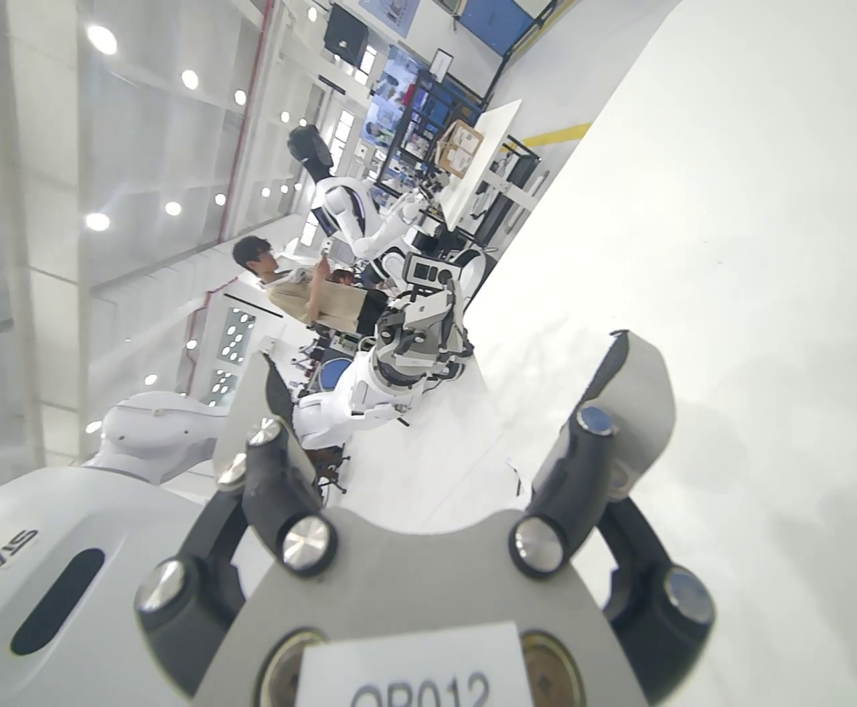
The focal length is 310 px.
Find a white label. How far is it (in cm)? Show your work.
Position in the image: (474, 666)
Edge pixels: (301, 664), (523, 664)
Size in pixels = 523 - 301 = 222 px
Actual size: about 3.2 cm
Depth = focal length * actual size / size in pixels = 310 * 3.2 / 222 = 4.5 cm
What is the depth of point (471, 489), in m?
1.627
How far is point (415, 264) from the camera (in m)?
0.344
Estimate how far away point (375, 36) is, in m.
4.151
